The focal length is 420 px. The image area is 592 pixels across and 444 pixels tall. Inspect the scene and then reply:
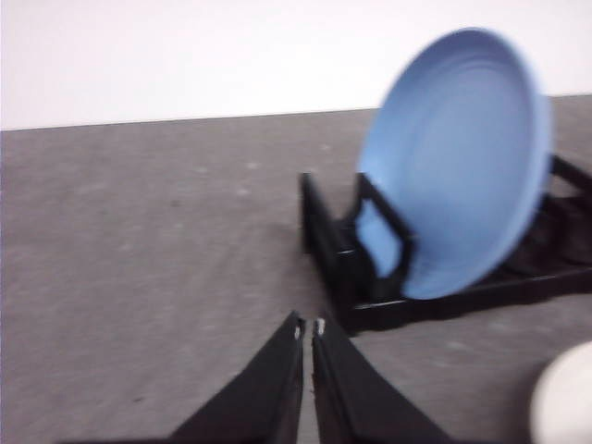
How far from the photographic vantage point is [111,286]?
1.178 ft

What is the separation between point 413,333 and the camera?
31.5 cm

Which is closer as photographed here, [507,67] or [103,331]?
[507,67]

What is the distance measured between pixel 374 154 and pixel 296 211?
0.356 feet

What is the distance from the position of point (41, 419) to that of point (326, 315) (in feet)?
0.65

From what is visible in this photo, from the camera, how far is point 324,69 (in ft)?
2.30

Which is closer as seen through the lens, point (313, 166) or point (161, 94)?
point (313, 166)

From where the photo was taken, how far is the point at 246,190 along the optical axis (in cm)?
50.2

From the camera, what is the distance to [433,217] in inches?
13.40

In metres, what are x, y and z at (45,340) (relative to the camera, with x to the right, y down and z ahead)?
(-0.192, 0.088, 0.309)

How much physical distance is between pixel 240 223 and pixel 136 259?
0.351 feet

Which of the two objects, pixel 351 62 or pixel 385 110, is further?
pixel 351 62

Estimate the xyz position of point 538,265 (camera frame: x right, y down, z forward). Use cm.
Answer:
(18.5, 3.6, 33.9)

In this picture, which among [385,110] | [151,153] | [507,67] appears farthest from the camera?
[151,153]

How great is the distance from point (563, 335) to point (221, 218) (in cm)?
32.5

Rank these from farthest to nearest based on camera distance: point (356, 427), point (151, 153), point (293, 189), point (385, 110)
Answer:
point (151, 153), point (293, 189), point (385, 110), point (356, 427)

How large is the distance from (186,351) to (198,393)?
3.7cm

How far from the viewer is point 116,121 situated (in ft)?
2.25

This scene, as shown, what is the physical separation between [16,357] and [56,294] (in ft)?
0.21

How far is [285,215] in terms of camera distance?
0.45m

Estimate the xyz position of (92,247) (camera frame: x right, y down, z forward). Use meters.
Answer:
(-0.208, 0.025, 0.406)

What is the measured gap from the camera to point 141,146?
610 mm

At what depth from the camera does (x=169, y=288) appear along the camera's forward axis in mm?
357
